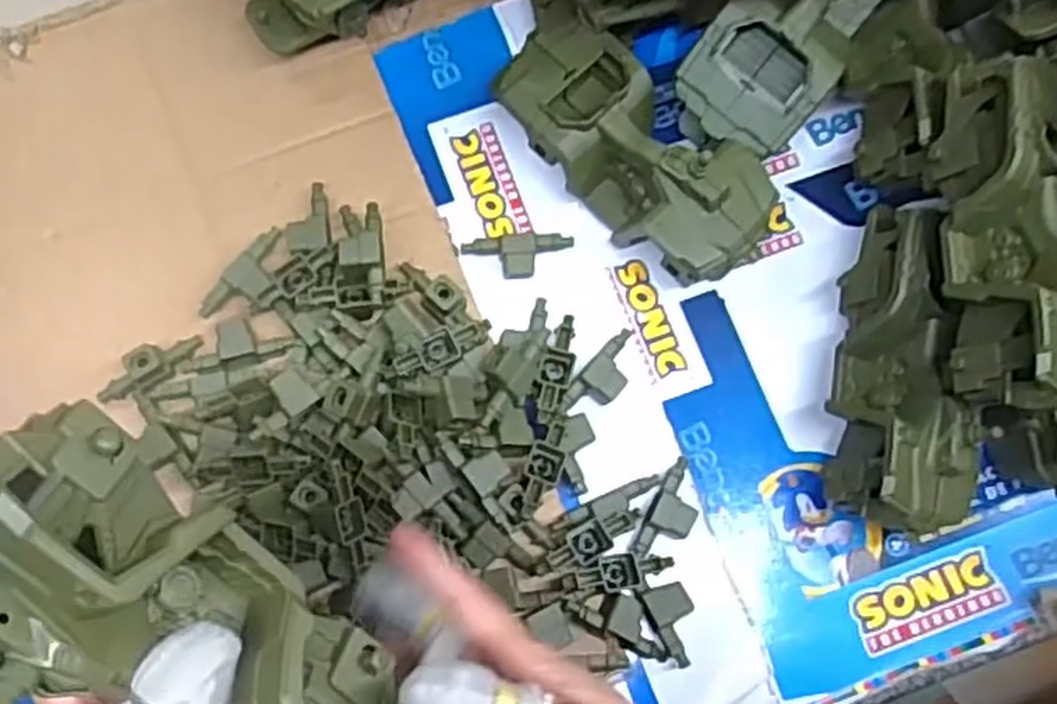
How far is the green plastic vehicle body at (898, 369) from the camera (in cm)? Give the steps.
Edges: (914, 203), (906, 533)
Actual size ≈ 18.6 cm
Size in the image = √((914 − 906)² + (533 − 203)²) = 330 px
Focal length ≈ 910 px
Distance = focal length × actual size / size in the image = 910 × 18.6 / 330 = 51.3 cm
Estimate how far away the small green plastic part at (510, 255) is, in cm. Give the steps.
Edges: (460, 253), (574, 243)
Actual size ≈ 7.0 cm
Size in the image = √((574 − 460)² + (253 − 243)²) = 114 px
Distance = focal length × actual size / size in the image = 910 × 7.0 / 114 = 55.9 cm
